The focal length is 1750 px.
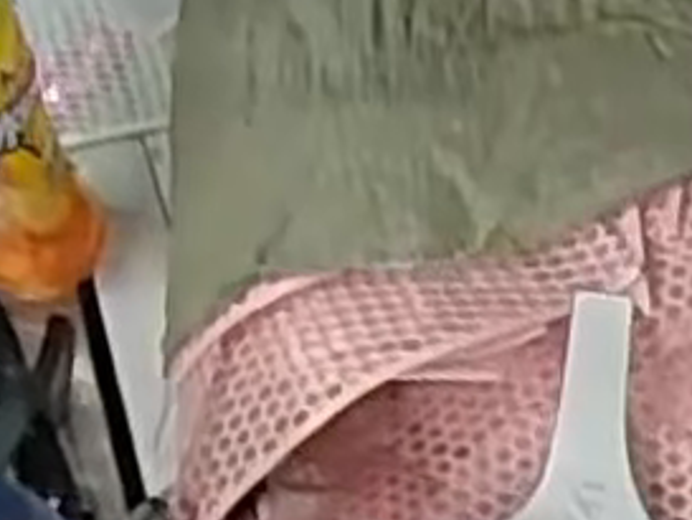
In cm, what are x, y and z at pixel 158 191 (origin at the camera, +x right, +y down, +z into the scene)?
(-10.0, -3.7, 94.2)

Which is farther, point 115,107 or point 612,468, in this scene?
point 115,107

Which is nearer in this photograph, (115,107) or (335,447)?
(335,447)

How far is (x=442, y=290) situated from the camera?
0.71 m

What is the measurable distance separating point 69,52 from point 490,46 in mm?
298

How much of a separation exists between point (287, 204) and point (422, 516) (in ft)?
0.48

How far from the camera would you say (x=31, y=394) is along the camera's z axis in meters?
0.84

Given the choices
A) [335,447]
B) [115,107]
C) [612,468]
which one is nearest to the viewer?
[612,468]

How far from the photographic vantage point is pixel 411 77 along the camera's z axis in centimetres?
79.5

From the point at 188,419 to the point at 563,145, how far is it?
0.652 feet

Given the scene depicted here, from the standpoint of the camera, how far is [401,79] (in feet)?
2.61

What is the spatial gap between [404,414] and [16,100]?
224mm

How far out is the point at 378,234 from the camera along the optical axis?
0.73 metres

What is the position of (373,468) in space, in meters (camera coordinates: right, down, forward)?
(0.013, 0.092, 0.778)

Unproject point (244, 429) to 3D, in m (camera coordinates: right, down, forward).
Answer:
(-0.041, 0.069, 0.725)

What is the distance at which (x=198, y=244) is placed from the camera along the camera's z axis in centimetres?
78.3

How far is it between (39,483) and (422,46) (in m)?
0.27

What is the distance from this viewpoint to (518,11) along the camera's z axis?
2.692 ft

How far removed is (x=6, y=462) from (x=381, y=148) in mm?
228

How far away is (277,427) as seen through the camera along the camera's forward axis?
71.6 cm

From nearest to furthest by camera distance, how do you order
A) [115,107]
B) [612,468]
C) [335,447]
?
1. [612,468]
2. [335,447]
3. [115,107]

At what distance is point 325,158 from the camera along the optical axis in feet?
2.53
